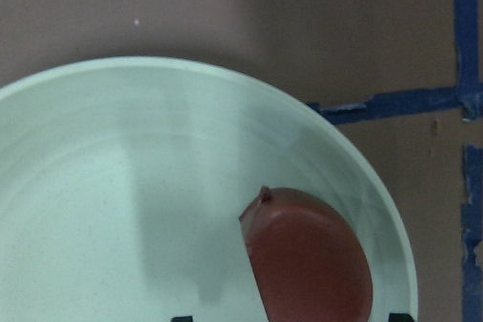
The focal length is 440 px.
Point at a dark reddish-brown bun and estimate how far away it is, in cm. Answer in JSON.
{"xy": [310, 277], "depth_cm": 14.8}
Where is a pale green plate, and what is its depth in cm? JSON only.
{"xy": [63, 235], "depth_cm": 17.3}
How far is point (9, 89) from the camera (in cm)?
13.8
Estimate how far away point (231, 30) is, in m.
0.164
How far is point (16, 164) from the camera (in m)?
0.161
